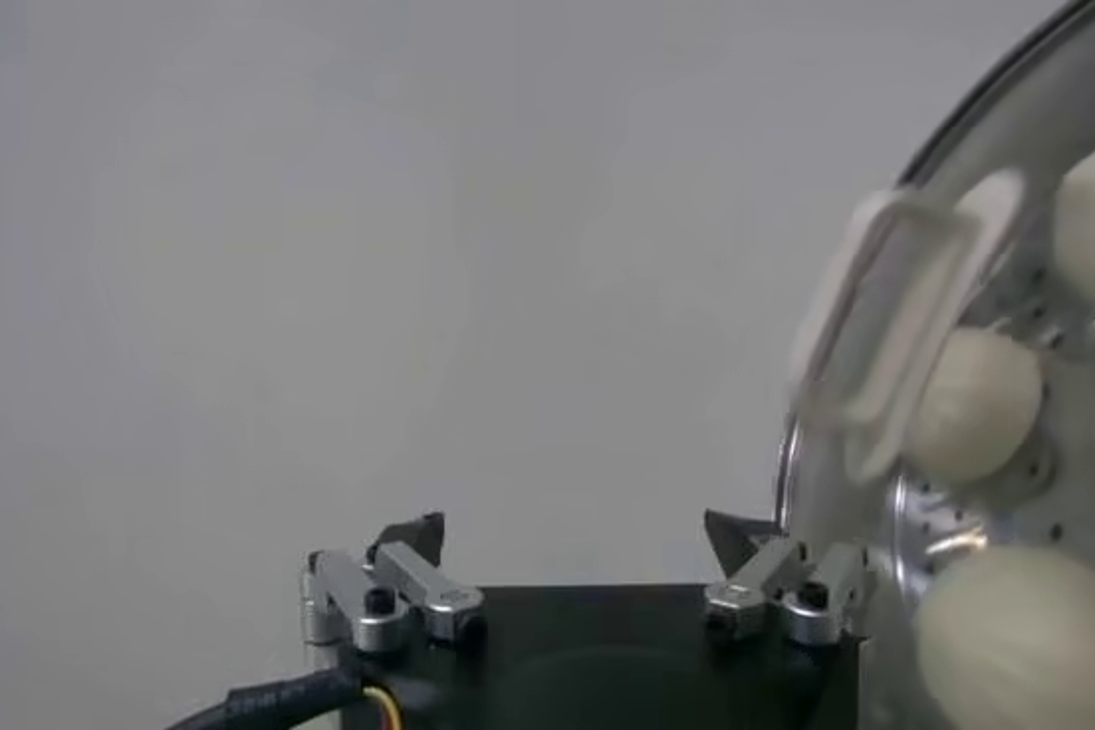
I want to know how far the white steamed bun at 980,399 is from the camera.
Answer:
approx. 297 millimeters
